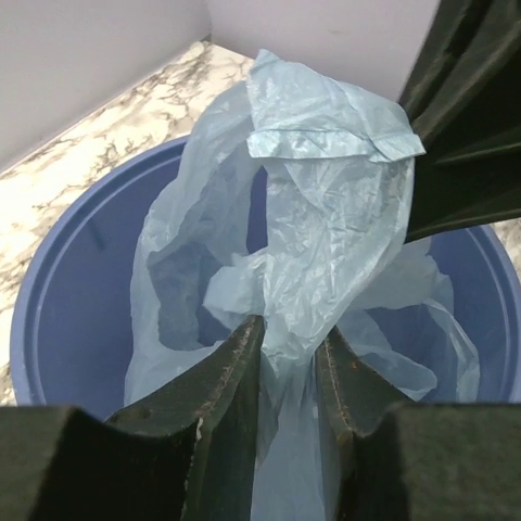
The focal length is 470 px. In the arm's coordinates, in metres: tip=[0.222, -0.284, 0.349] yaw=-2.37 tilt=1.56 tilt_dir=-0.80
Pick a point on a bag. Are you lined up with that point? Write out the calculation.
Bag: at (314, 195)
Going straight down, the gripper lands at: (288, 325)
Gap right in the picture ≈ 0.005 m
Gap up in the picture ≈ 0.016 m
Picture right, in the arm's axes = (cos(yaw), sin(yaw)) = (cos(-2.37), sin(-2.37)) = (-0.717, -0.697)
Picture up, in the arm's axes = (-sin(yaw), cos(yaw)) = (0.697, -0.717)
Move = gap right × picture right + gap up × picture up = 0.005 × (-0.717, -0.697) + 0.016 × (0.697, -0.717) = (0.008, -0.015) m
Target = tip + move = (0.222, -0.284) + (0.008, -0.015) = (0.230, -0.299) m
Length of the move = √(0.008² + (-0.015)²) = 0.017 m
Lined up (within 0.02 m)? 0.017 < 0.02, so yes
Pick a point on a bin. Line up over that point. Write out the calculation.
Bin: at (64, 315)
Going straight down, the gripper lands at: (288, 325)
Gap right in the picture ≈ -0.115 m
Gap up in the picture ≈ 0.054 m
Picture right, in the arm's axes = (cos(yaw), sin(yaw)) = (cos(-2.37), sin(-2.37)) = (-0.717, -0.697)
Picture up, in the arm's axes = (-sin(yaw), cos(yaw)) = (0.697, -0.717)
Move = gap right × picture right + gap up × picture up = -0.115 × (-0.717, -0.697) + 0.054 × (0.697, -0.717) = (0.120, 0.041) m
Target = tip + move = (0.222, -0.284) + (0.120, 0.041) = (0.342, -0.243) m
Length of the move = √(0.120² + 0.041²) = 0.127 m
Lined up already (within 0.02 m)? 0.127 ≥ 0.02, so no
